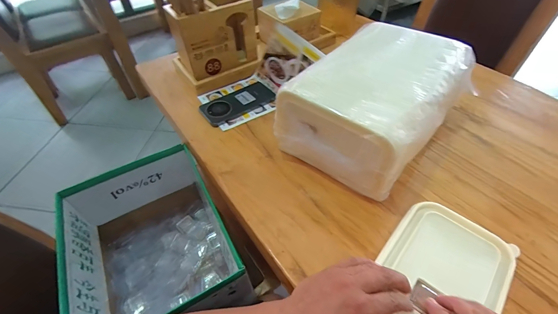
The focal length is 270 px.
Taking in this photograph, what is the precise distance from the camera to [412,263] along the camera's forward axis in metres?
0.35

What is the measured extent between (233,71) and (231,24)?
104 mm

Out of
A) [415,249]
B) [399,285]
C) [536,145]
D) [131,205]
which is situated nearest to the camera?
[399,285]

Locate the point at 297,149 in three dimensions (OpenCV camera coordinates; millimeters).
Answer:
(32, -12, 469)

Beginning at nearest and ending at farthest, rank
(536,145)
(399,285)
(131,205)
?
(399,285), (536,145), (131,205)

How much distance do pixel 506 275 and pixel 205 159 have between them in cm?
46.9

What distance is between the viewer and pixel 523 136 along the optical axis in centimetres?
51.6

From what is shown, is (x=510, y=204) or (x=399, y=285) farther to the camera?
(x=510, y=204)

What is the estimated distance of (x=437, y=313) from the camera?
28.9 centimetres

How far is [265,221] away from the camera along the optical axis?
412 millimetres

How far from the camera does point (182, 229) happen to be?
2.186 ft

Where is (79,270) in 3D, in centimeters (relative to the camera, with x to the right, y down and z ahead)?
(-33.1, 18.8, 45.1)

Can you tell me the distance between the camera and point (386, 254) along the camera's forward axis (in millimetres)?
362

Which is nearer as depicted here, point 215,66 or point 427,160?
point 427,160

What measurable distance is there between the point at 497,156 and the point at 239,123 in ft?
1.56

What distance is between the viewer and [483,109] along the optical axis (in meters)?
0.57

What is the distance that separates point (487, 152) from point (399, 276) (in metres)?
0.34

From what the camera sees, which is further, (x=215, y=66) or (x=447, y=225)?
(x=215, y=66)

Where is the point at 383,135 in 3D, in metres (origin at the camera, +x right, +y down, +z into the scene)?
(0.128, -0.027, 0.332)

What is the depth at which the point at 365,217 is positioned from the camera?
404mm

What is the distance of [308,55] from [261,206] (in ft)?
1.02

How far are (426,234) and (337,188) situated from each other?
0.14 m

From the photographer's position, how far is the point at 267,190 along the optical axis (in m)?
0.44
